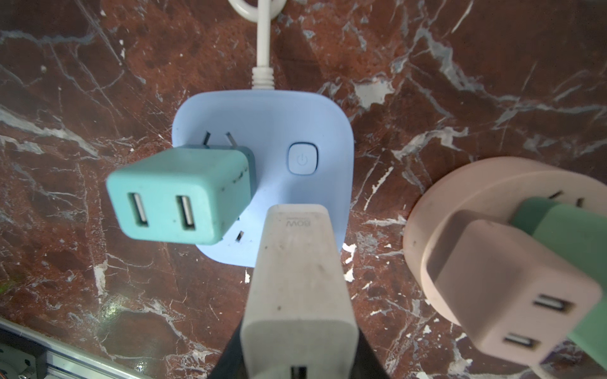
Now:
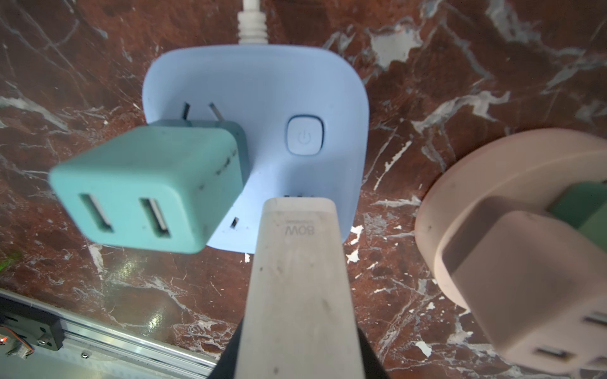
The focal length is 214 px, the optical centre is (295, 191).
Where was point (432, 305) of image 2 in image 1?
[427, 328]
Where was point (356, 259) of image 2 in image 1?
[351, 278]
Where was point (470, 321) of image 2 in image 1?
[468, 347]
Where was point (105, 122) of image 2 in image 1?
[132, 150]
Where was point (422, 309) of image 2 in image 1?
[419, 333]
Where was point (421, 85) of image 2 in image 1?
[397, 122]
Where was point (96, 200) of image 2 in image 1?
[140, 198]
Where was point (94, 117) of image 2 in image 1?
[122, 145]
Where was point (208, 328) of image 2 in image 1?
[202, 359]
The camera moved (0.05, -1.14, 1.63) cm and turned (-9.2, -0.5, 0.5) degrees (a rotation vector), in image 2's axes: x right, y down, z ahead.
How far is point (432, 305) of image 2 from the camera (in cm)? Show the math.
Same point in image 1: (427, 328)
Lens distortion: small, but non-square pixels can throw off triangulation
Depth ≈ 17.6 cm
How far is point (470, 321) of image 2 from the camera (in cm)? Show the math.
Same point in image 1: (468, 347)
Lens distortion: small, but non-square pixels can throw off triangulation
Depth ≈ 18.0 cm
